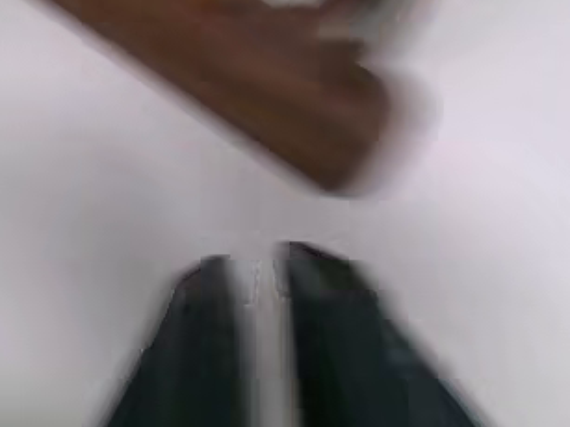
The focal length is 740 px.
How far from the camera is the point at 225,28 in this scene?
0.491ft

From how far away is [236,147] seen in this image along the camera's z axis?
168mm

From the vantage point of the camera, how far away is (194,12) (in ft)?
0.49

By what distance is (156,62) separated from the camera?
0.16m

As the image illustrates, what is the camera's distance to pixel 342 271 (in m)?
0.09

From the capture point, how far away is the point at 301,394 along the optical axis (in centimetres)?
7.7
